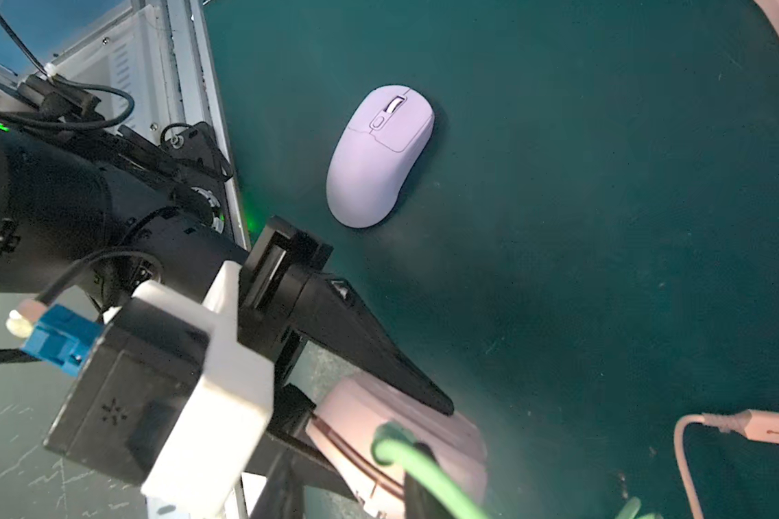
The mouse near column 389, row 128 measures 6 centimetres across.
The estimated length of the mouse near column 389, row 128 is 11 centimetres.
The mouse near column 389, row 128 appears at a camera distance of 35 centimetres.
